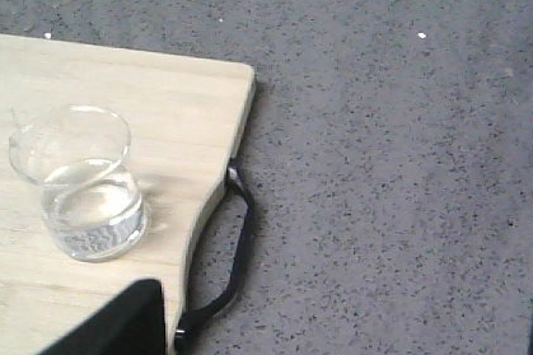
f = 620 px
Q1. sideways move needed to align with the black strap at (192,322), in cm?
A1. 7.5 cm left

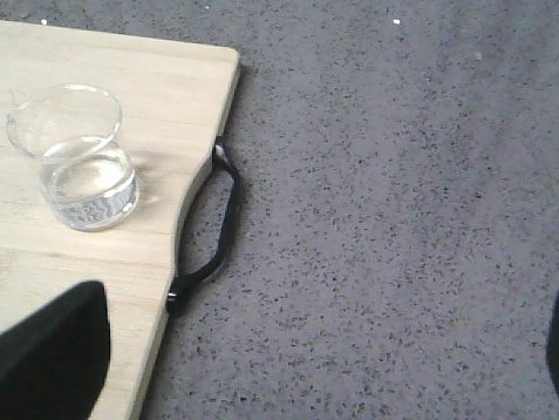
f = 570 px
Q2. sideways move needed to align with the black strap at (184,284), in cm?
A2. 7.6 cm left

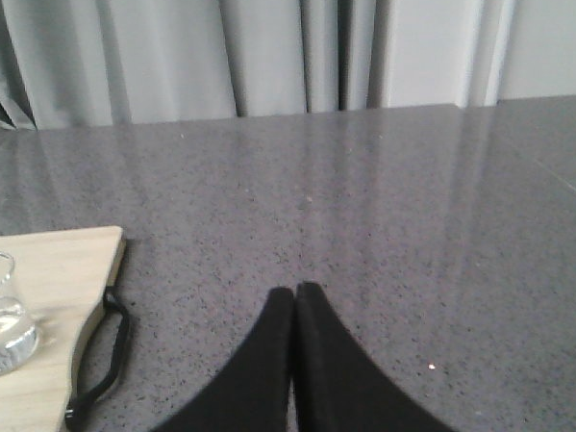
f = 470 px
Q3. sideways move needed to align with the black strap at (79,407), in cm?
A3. 12.3 cm left

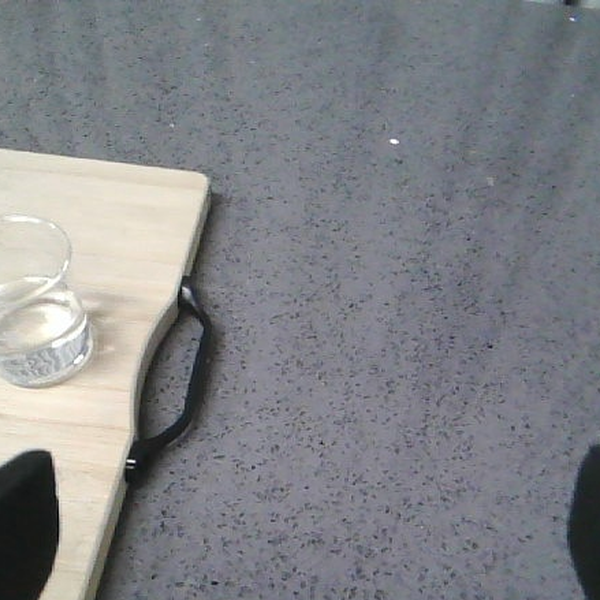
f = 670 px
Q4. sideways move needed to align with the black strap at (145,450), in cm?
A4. 7.5 cm left

